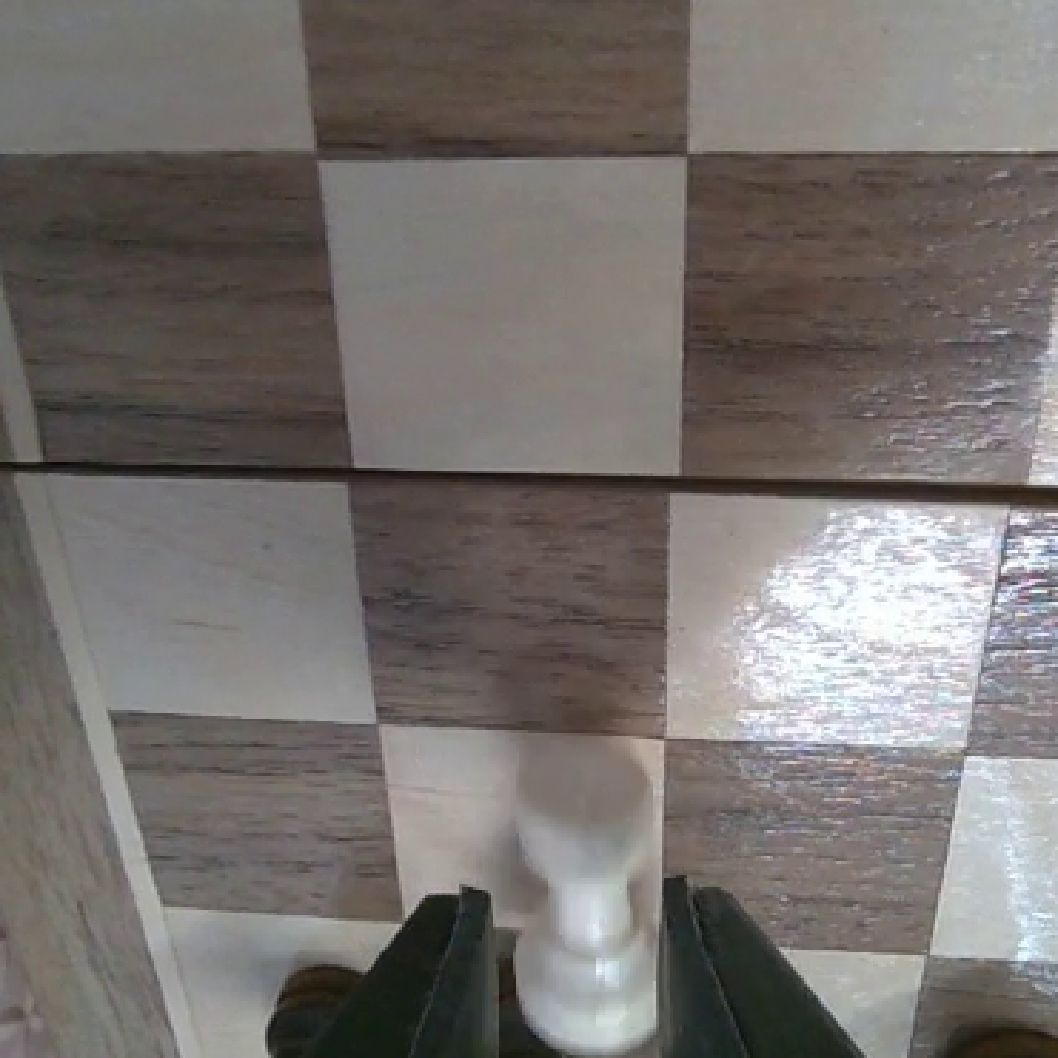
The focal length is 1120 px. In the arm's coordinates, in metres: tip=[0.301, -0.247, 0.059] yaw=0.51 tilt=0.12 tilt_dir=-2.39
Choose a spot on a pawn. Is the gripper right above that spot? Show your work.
Pawn: pixel (583, 819)
Going straight down, the gripper lands at: (601, 807)
Gap right in the image ≈ -0.002 m
Gap up in the image ≈ -0.001 m
Image right, in the arm's axes = (cos(yaw), sin(yaw)) = (cos(0.51), sin(0.51)) = (0.873, 0.488)
Image up, in the arm's axes = (-sin(yaw), cos(yaw)) = (-0.488, 0.873)
Move = gap right · image right + gap up · image up = -0.002 · (0.873, 0.488) + (-0.001) · (-0.488, 0.873) = (-0.001, -0.002) m
Target = tip + move = (0.301, -0.247) + (-0.001, -0.002) = (0.300, -0.249) m
Distance to move = √((-0.001)² + (-0.002)²) = 0.002 m
Lined up (within 0.02 m)? 0.002 < 0.02, so yes
